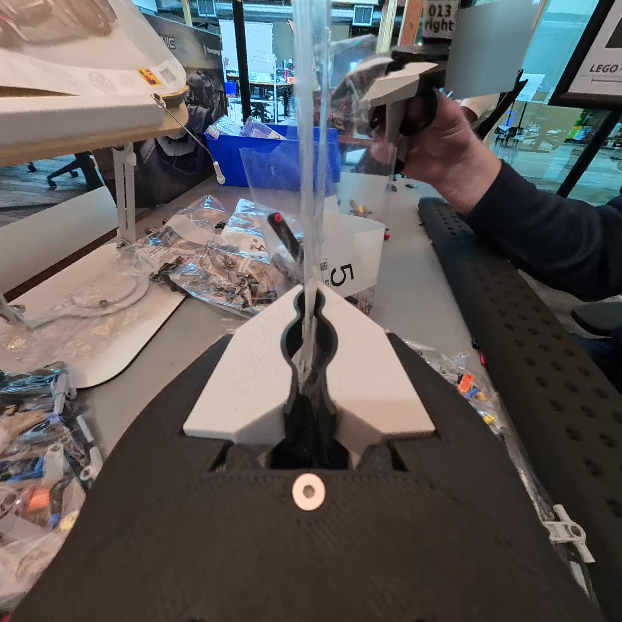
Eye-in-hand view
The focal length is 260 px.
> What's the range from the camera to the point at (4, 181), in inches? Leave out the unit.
99.7
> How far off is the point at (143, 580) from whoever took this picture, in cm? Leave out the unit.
3.9
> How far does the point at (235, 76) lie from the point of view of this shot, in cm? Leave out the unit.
473.8
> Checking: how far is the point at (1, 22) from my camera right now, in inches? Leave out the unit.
6.7
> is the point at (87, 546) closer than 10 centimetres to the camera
yes
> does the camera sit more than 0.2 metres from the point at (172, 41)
yes
